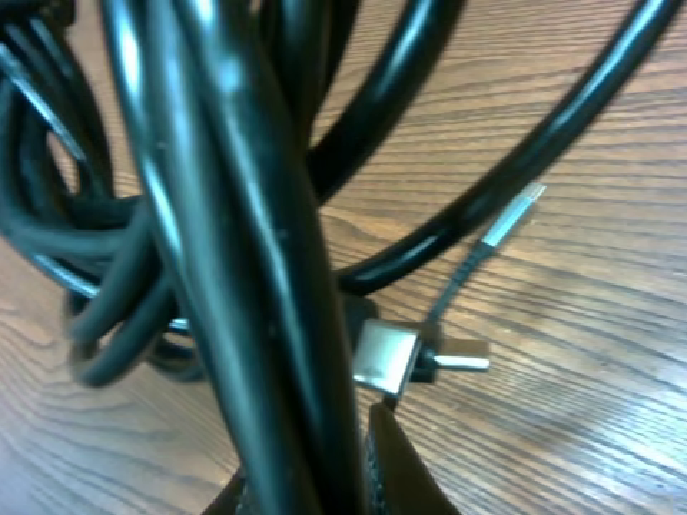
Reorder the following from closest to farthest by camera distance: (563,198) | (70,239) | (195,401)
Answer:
(70,239) < (563,198) < (195,401)

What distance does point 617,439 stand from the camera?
0.569 ft

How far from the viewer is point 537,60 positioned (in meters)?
0.270

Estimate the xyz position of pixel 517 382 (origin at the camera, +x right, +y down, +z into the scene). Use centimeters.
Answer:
(7.5, 5.4, 20.0)

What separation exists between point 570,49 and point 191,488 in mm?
328

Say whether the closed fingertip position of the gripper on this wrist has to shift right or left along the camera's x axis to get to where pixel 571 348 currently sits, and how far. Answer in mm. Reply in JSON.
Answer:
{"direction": "right", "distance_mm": 96}

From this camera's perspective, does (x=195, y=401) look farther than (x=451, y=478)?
Yes

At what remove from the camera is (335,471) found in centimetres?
5.9

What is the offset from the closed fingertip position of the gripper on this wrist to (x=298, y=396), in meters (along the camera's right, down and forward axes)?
(-0.006, -0.017, -0.038)

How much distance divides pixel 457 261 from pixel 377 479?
0.184 meters

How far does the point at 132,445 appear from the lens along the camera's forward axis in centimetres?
29.5

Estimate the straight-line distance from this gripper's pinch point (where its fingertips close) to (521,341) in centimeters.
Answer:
13.7

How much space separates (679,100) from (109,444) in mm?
382

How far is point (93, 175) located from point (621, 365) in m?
0.194

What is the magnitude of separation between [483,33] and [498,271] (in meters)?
0.172

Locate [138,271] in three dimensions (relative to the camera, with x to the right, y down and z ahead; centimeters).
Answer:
(-3.4, 0.2, 7.6)

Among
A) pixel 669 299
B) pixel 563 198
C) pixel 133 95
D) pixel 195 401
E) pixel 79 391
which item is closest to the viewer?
pixel 133 95

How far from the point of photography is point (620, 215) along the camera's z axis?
209 mm

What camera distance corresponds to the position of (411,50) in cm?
6.3

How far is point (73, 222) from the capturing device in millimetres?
92

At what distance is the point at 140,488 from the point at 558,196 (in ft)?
0.941

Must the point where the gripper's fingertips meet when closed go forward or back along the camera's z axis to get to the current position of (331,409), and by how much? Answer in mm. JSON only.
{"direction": "back", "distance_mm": 37}

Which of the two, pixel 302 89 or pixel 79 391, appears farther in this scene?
pixel 79 391

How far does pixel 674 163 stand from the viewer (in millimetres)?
206

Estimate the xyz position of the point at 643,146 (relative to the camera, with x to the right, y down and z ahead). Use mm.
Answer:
(142, -53, 216)

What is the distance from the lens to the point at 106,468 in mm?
298

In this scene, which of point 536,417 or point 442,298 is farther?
point 442,298
